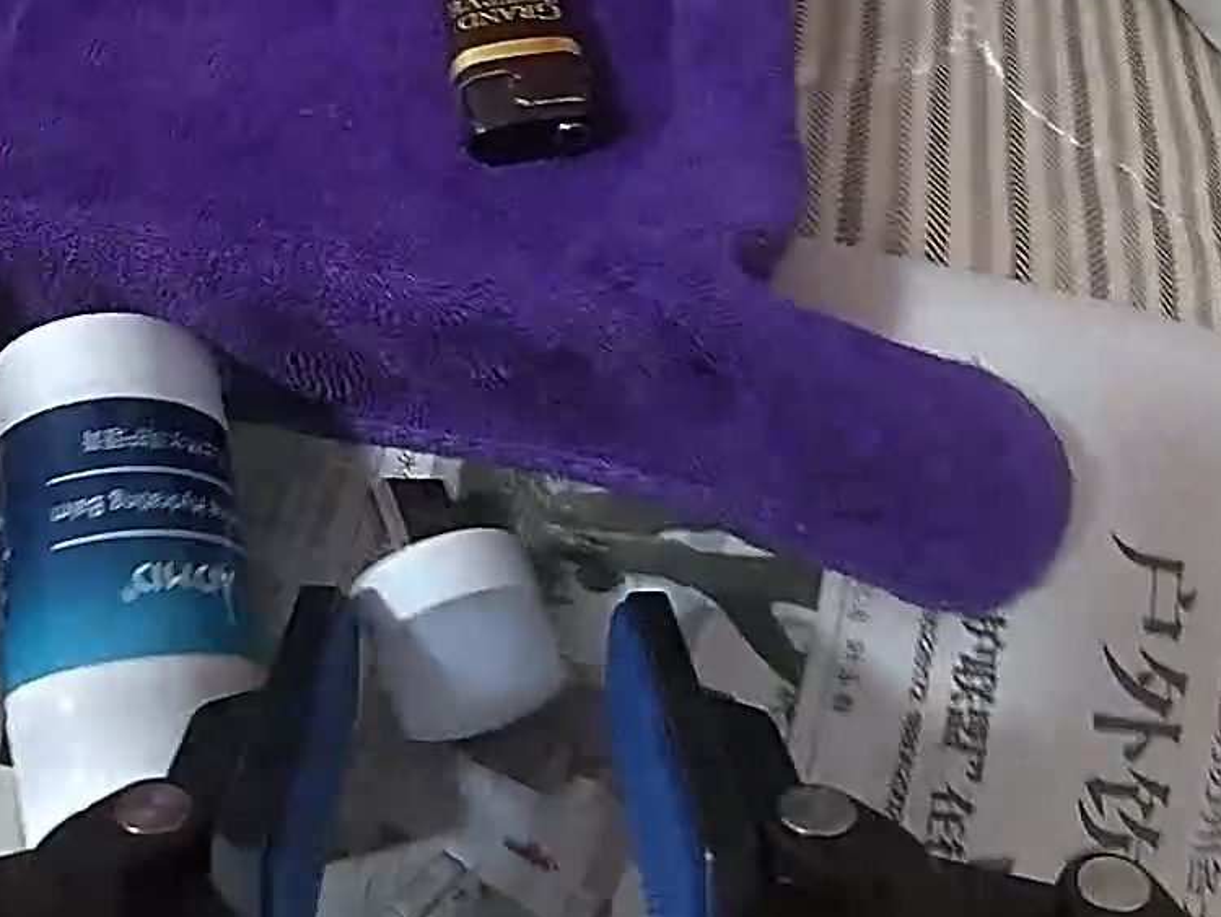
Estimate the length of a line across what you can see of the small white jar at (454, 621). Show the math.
Real size ≈ 2.5 cm
Edges: (422, 539), (498, 730)
Apparent size = √((498 - 422)² + (730 - 539)²) = 206 px
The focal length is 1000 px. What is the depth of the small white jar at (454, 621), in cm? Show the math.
Depth = focal length × real size / apparent size = 1000 × 2.5 / 206 = 12.1 cm
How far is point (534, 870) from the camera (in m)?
0.121
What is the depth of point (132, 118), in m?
0.185
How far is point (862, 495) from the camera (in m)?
0.119
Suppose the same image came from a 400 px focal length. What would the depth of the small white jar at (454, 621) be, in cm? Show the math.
Depth = focal length × real size / apparent size = 400 × 2.5 / 206 = 4.9 cm
